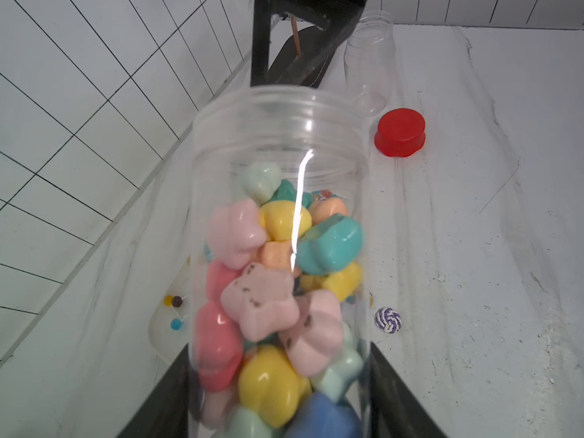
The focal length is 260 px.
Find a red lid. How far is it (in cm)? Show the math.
Location: (399, 136)
Opposite edges: (399, 108), (399, 156)
Apparent size = 156 − 108 = 48 px
Physical size ≈ 6.9 cm
Depth = focal length × physical size / apparent size = 260 × 6.9 / 48 = 37.4 cm
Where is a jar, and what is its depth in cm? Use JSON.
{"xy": [280, 346], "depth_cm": 6.3}
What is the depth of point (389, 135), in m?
0.381
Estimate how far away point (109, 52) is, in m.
0.430
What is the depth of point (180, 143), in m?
0.538
